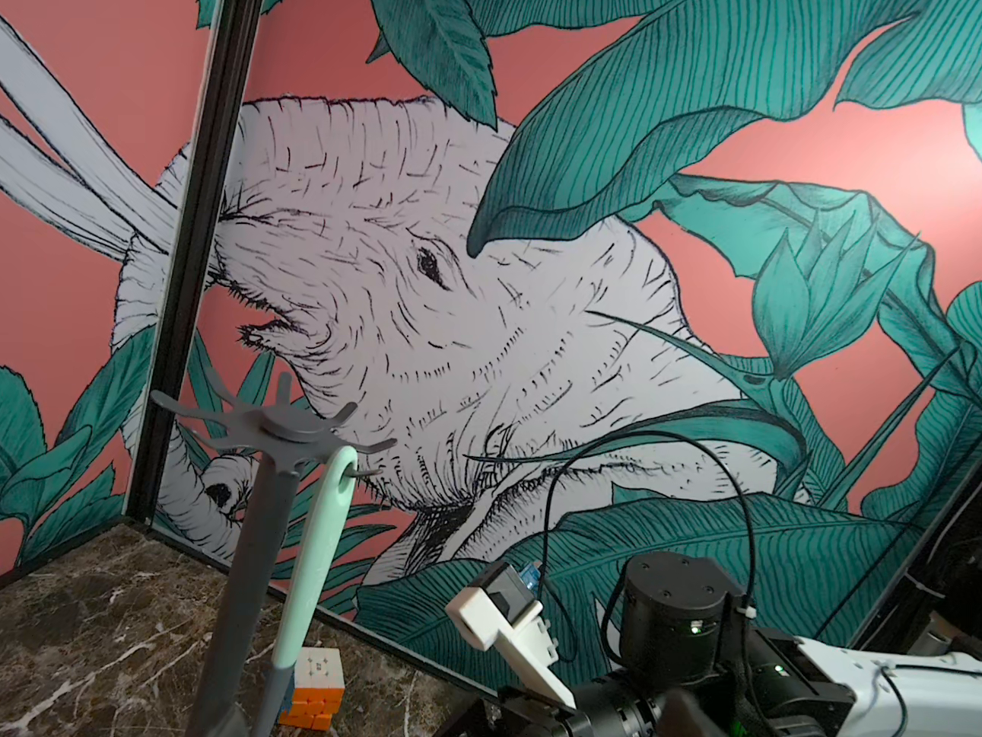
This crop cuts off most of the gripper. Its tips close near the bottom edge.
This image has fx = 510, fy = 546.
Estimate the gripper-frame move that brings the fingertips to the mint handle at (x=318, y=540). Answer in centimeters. 5.4 cm left, 4.5 cm down, 11.1 cm forward.
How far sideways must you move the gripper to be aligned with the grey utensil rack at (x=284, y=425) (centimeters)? 6.8 cm left.
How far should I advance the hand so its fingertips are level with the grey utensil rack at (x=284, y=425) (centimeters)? 12.9 cm.
